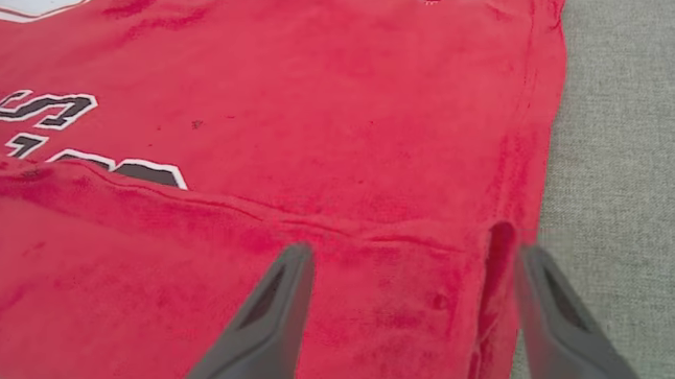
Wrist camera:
- What depth does the camera see pixel (x=470, y=158) at in centimeters?
= 20.2
- How far back from the lens is pixel (x=78, y=104) in centimeters?
= 28.2
- distance from camera to pixel (x=558, y=170) in centimeters?
= 19.2
- Say how much deeper pixel (x=29, y=169) sits than pixel (x=216, y=288). I need it in centimeters.
= 4.9
- Where along the depth axis is pixel (x=233, y=27), counting from the camera in centimeters?
= 29.5
